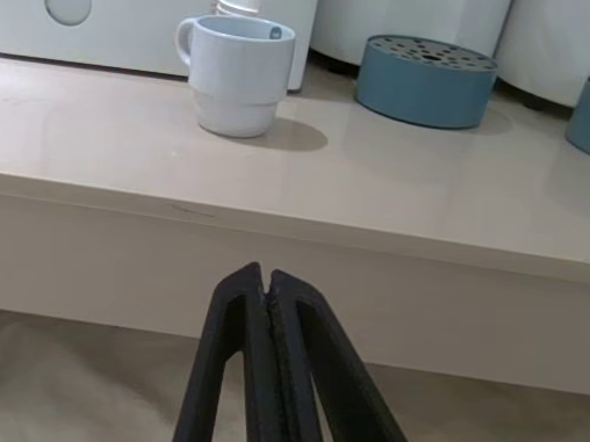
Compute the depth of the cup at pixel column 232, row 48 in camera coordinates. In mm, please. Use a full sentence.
The estimated depth of the cup at pixel column 232, row 48 from the camera is 531mm.
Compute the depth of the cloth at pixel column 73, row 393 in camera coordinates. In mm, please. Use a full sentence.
The estimated depth of the cloth at pixel column 73, row 393 from the camera is 773mm.
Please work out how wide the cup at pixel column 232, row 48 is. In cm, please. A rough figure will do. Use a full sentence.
Edge to edge, the cup at pixel column 232, row 48 spans 7cm.
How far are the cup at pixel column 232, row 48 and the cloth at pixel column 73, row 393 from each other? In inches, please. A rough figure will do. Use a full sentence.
The segment joining the cup at pixel column 232, row 48 and the cloth at pixel column 73, row 393 has a length of 15in.
